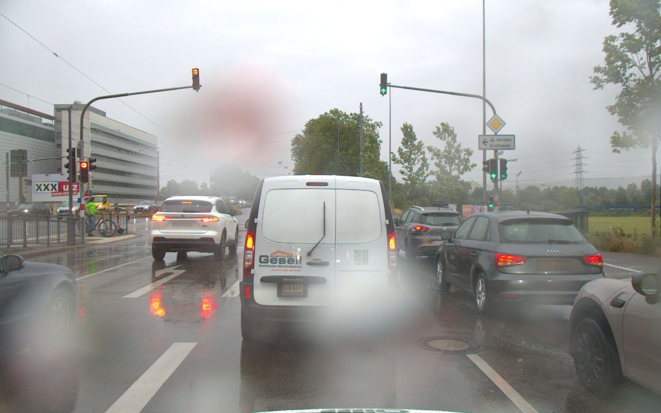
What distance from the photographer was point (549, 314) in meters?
7.20

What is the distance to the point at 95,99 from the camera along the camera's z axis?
2274 cm

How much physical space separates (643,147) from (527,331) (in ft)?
39.8

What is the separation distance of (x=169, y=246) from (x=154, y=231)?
1.79 feet

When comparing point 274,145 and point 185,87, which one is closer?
point 274,145

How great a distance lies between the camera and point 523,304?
23.5ft

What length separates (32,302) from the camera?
4.89m

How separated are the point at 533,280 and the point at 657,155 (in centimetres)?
1212

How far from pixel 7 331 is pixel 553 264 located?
621 centimetres

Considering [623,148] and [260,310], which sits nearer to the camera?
[260,310]

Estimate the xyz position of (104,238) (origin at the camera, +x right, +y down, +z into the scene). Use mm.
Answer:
(-9476, 1371, 22768)

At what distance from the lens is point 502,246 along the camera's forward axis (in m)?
7.44

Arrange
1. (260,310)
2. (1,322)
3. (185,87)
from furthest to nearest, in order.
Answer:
1. (185,87)
2. (260,310)
3. (1,322)

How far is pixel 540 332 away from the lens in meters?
7.16

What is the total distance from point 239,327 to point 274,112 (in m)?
2.13

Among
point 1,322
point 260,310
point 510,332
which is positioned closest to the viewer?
point 1,322

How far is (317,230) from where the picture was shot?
5747mm

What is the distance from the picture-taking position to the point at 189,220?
46.3ft

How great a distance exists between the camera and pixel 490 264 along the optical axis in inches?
296

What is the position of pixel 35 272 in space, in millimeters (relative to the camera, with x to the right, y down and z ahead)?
(-2745, 601, 5082)

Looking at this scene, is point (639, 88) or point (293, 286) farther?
point (639, 88)

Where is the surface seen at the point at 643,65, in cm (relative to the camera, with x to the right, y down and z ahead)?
(921, -394, 1662)

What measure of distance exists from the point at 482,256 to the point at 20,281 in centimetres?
545
